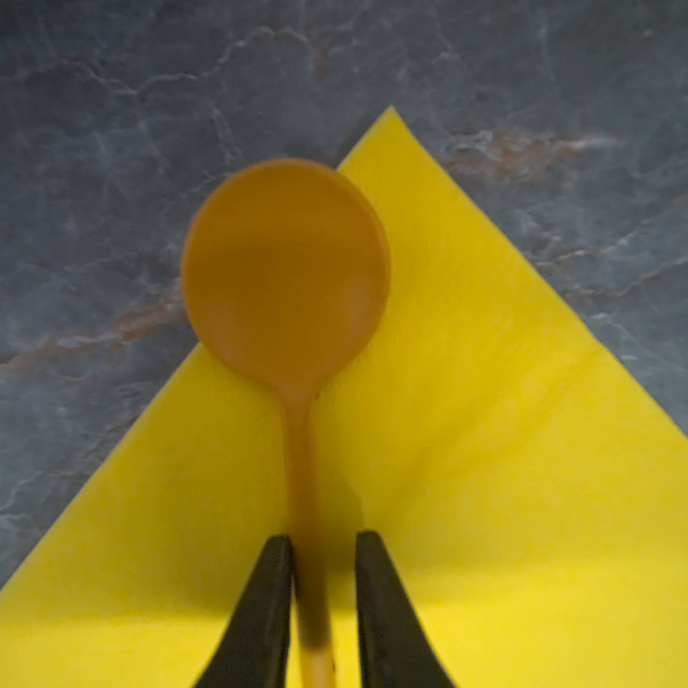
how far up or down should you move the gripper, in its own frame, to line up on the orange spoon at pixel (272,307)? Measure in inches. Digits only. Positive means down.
-2.3
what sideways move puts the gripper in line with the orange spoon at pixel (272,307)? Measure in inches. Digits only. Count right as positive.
-0.3
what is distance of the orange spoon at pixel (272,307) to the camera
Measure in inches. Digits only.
3.1
